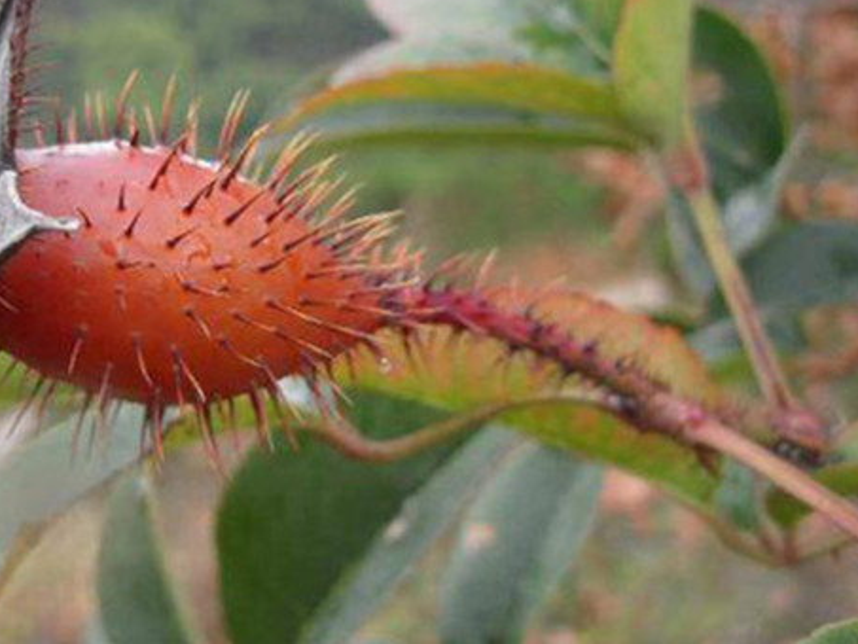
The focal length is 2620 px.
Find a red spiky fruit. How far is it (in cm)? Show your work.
Position in the image: (178, 275)
Endpoints: (0, 268), (391, 290)
Apparent span = sqrt((391 - 0)^2 + (290 - 268)^2) = 392 px
True span ≈ 1.9 cm
Depth = focal length * true span / apparent span = 2620 * 1.9 / 392 = 12.7 cm
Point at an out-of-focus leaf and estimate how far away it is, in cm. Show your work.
Position in the image: (571, 415)
Endpoints: (358, 370), (726, 400)
Apparent span = sqrt((726 - 358)^2 + (400 - 370)^2) = 369 px
True span ≈ 2.0 cm
Depth = focal length * true span / apparent span = 2620 * 2.0 / 369 = 14.2 cm
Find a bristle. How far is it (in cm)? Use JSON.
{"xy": [167, 108], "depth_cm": 13.7}
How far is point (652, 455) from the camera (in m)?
0.14
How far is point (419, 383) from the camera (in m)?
0.15
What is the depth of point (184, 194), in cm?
12.8
